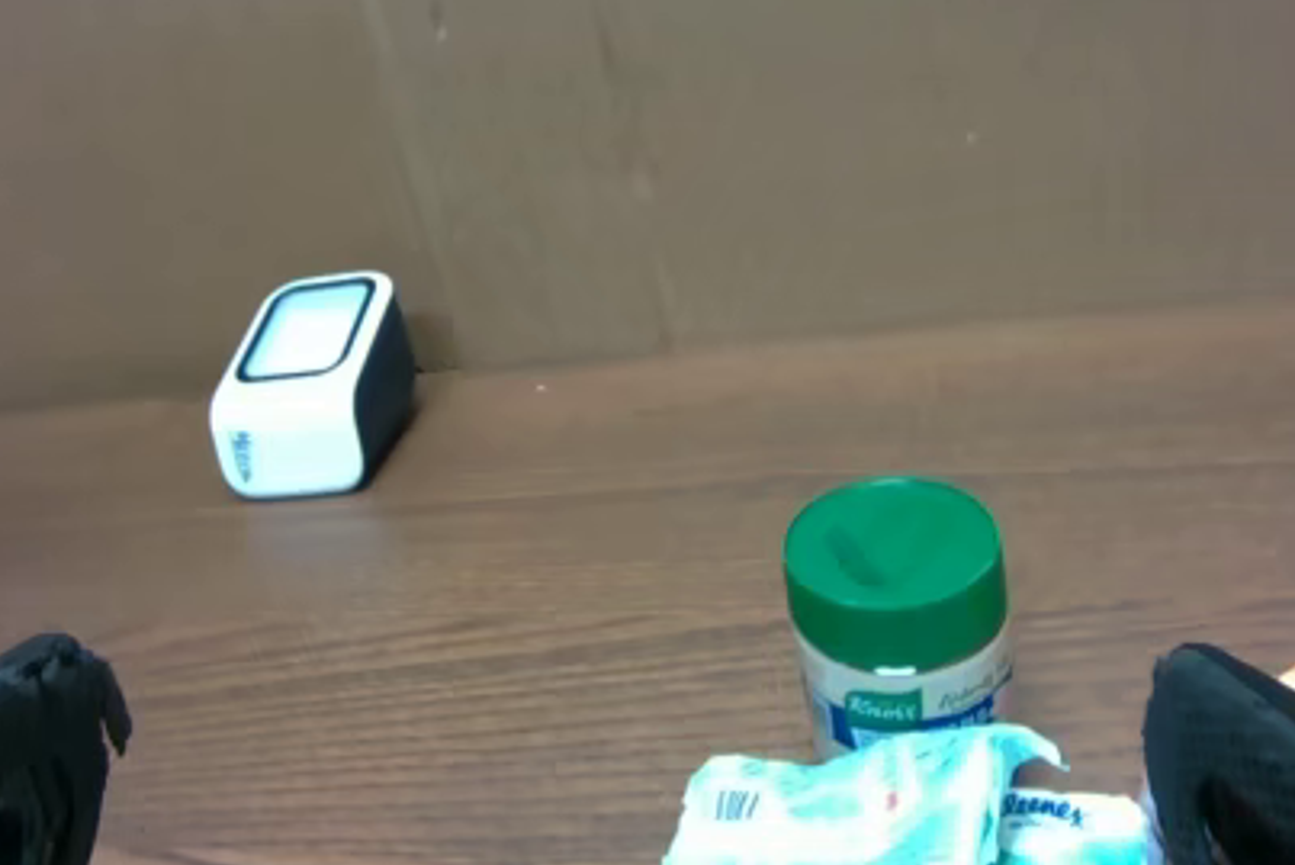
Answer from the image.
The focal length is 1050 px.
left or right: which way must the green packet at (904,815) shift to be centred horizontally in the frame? Left.
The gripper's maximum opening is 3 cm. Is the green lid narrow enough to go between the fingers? No.
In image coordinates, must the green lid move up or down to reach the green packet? Down.
